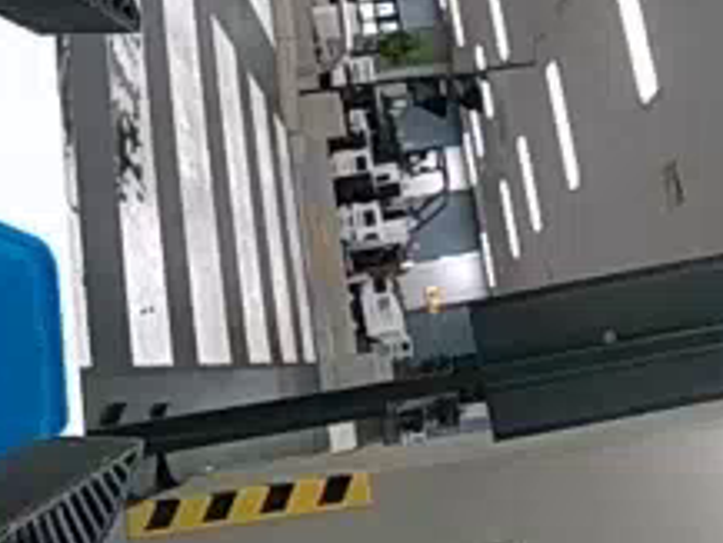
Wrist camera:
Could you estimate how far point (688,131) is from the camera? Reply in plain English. 399cm from the camera.
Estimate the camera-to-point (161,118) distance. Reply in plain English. Its depth is about 334cm.
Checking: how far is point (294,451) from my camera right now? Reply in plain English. About 516cm.
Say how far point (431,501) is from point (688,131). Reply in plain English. I get 279cm.
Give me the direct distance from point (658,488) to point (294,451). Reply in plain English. roughly 326cm
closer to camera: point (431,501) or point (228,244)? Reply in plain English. Point (431,501).
